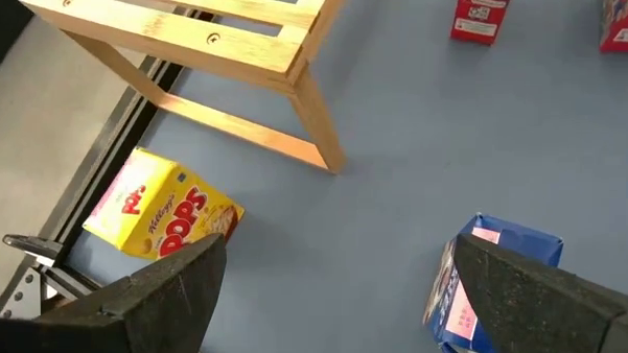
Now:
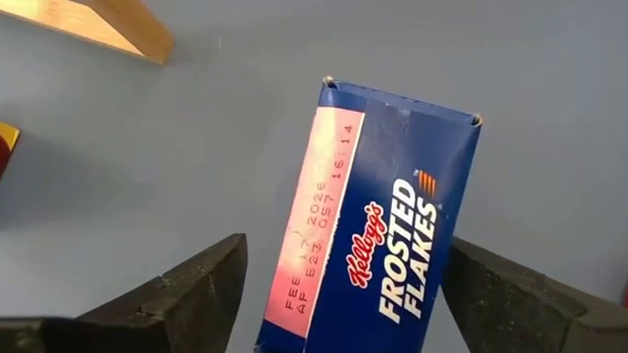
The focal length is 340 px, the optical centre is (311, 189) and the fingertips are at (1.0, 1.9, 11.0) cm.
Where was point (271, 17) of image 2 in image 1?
[413, 147]
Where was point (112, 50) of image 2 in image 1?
[305, 164]
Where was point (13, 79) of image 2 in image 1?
[245, 178]
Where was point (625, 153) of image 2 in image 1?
out of view
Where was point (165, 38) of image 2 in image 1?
[342, 158]
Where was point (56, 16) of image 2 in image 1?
[276, 142]
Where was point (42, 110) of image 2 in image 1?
[259, 198]
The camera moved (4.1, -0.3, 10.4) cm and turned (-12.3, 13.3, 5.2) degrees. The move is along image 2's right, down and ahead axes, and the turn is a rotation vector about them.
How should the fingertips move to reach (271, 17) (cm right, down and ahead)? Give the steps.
Match in image 1: (413, 147)
Lens distortion: small
Without the rotation = (413, 147) rotated by (12.3, -13.3, -5.2) degrees = (327, 67)
Shift in x = 327 − 271 = 56 px
Pixels from centre = 327 − 311 = 16 px
Depth = (focal length × move right − pixels from centre × move ahead) / shift = (340 × 4.1 − 16 × 10.4) / 56 = (1394 − 166.4) / 56 = 1227.6 / 56 = 21.9 cm
Right of the camera = (x − centre x) × depth / focal length = (271 − 311) × 21.9 / 340 = -2.6 cm
Down from the camera = (y − centre y) × depth / focal length = (17 − 189) × 21.9 / 340 = -11.1 cm
From the fingertips = (right, down, depth) − fingertips = (-2.6, -11.1, 21.9) − (1.0, 1.9, 11.0) = (-3.6, -13.0, 10.9) cm
Between the fingers? no
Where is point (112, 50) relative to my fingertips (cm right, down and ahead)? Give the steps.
Match in image 1: (305, 164)
Lens distortion: small
Without the rotation = (305, 164) rotated by (12.3, -13.3, -5.2) degrees = (216, 90)
Shift in x = 216 − 112 = 104 px
Pixels from centre = 216 − 311 = -95 px
Depth = (focal length × move right − pixels from centre × move ahead) / shift = (340 × 4.1 − (-95) × 10.4) / 104 = (1394 − (-988)) / 104 = 2382 / 104 = 22.9 cm
Right of the camera ≈ -13.6 cm
Down from the camera ≈ -9.5 cm
From the fingertips = (right, down, depth) − fingertips = (-13.6, -9.5, 22.9) − (1.0, 1.9, 11.0) = (-14.6, -11.4, 11.9) cm
Between the fingers? no
